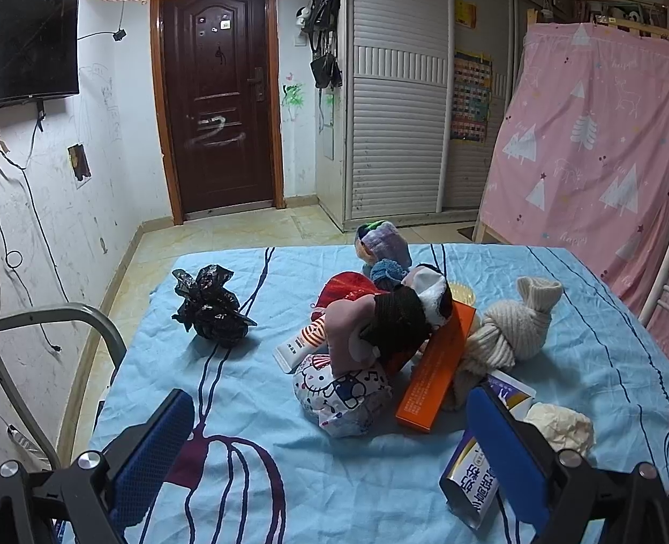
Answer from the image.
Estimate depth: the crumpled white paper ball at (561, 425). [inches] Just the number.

6.0

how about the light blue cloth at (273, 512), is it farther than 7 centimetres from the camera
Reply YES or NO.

YES

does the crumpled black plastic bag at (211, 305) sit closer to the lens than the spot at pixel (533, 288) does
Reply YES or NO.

NO

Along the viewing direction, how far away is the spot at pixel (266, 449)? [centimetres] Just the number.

18.1

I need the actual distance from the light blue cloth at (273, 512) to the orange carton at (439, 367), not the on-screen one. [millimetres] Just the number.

137

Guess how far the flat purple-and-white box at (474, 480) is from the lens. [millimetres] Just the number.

136

